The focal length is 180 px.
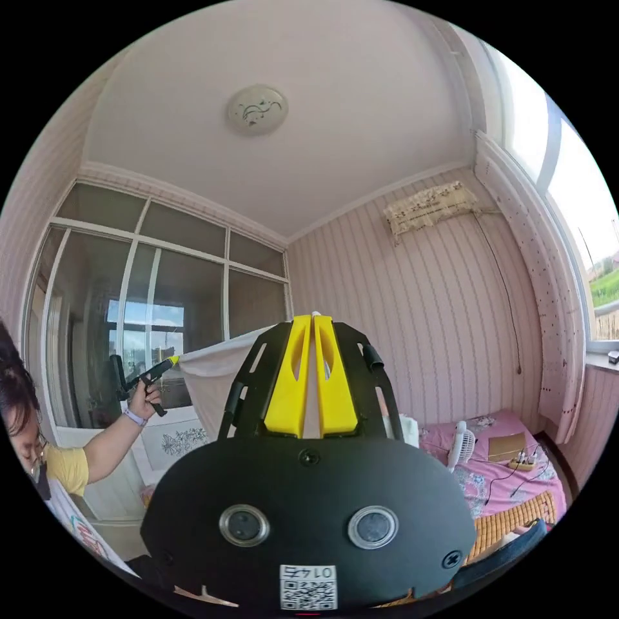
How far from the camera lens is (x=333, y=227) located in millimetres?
2360

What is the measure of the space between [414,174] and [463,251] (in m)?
1.12

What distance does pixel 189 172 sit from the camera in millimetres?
1325

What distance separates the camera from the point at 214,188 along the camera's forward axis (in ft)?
5.38

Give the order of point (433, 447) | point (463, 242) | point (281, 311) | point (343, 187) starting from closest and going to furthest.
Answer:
point (433, 447), point (463, 242), point (343, 187), point (281, 311)

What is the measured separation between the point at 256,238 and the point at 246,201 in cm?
56.1

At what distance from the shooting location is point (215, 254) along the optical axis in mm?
1886

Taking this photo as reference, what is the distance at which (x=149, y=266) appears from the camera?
4.309ft

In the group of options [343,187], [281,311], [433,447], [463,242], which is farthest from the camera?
[281,311]

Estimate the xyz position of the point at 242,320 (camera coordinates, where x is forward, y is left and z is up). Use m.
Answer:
(2.027, 0.784, -0.067)

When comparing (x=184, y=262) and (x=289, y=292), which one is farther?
(x=289, y=292)

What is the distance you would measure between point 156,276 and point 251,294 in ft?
3.69

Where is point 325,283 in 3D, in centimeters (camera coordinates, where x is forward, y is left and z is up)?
(236.1, -19.9, 41.5)

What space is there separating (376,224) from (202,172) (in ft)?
6.87

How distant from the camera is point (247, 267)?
2174 millimetres

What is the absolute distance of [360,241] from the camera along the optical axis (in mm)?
2101

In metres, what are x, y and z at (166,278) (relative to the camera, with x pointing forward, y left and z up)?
(1.443, 1.417, 0.356)

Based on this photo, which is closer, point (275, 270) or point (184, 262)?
point (184, 262)

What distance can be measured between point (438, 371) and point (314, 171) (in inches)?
98.52

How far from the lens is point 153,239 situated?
132.7 centimetres

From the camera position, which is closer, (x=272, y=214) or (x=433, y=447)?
(x=433, y=447)

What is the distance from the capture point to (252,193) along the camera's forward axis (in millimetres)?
1836

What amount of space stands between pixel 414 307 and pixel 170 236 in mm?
2702
